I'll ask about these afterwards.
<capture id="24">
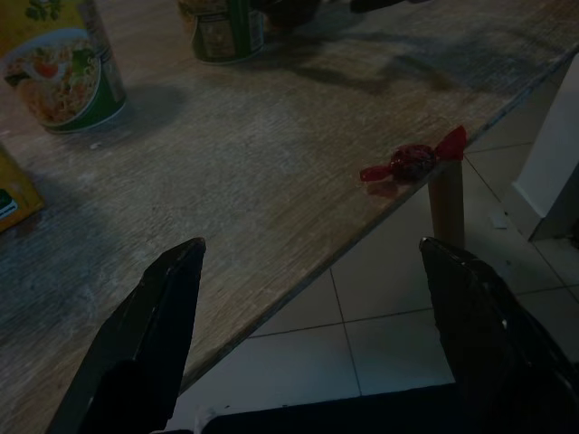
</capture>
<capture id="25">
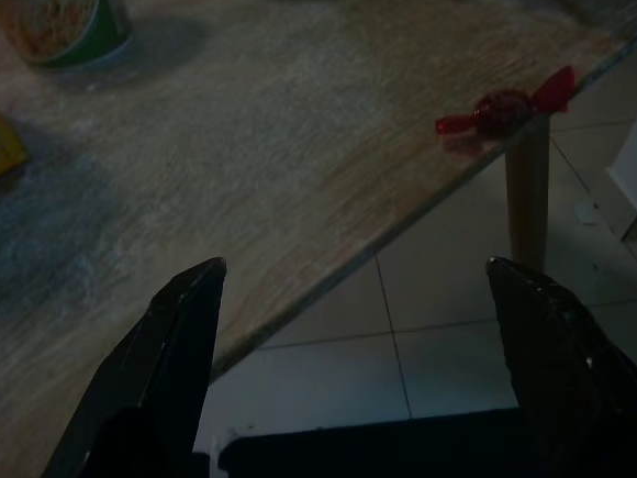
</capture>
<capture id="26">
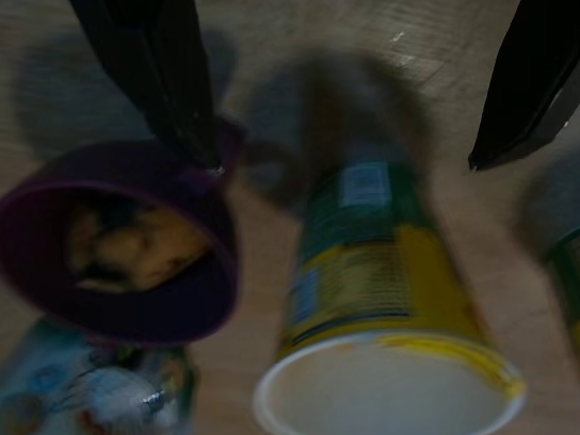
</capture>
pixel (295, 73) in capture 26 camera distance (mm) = 167
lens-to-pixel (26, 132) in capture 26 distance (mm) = 186
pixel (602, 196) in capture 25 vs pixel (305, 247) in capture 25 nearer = pixel (305, 247) in capture 25
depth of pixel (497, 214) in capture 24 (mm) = 930
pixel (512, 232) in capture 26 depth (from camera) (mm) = 217
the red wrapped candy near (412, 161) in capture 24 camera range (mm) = 220
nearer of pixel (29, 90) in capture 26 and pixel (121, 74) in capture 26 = pixel (121, 74) in capture 26
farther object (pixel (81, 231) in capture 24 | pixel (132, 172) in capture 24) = pixel (132, 172) in capture 24
